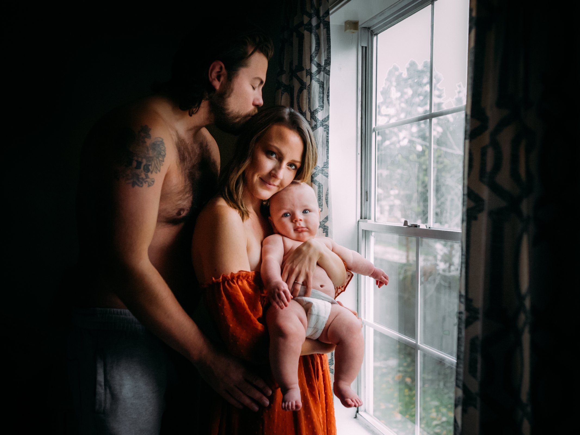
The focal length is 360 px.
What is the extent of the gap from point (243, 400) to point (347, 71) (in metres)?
1.50

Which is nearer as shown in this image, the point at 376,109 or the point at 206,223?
the point at 206,223

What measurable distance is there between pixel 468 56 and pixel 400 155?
69cm

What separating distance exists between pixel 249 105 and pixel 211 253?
0.50 metres

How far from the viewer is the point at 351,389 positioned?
113 centimetres

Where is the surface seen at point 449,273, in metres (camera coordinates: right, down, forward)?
(0.63, 0.22, 1.43)

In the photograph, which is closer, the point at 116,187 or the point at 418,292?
the point at 116,187

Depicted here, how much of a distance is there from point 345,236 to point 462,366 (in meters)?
0.90

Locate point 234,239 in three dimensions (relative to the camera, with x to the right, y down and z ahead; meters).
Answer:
(-0.17, 0.07, 1.10)

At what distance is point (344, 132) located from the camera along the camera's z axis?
5.82 feet

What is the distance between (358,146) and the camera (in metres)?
1.81

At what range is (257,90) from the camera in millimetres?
1187

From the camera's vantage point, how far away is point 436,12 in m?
1.45

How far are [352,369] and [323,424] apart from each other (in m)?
0.26

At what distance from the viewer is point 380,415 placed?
182 cm

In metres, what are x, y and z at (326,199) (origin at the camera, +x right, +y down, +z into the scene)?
(0.16, -0.08, 1.57)

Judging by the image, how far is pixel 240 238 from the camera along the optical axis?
1113mm

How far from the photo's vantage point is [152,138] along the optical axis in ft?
3.34

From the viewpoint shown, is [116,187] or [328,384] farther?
[328,384]

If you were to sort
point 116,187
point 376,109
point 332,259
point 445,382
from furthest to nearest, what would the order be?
point 376,109
point 445,382
point 332,259
point 116,187

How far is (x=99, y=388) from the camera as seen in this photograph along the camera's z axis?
39.8 inches

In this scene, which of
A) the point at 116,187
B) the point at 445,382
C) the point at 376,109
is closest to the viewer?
the point at 116,187

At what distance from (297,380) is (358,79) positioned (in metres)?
1.42
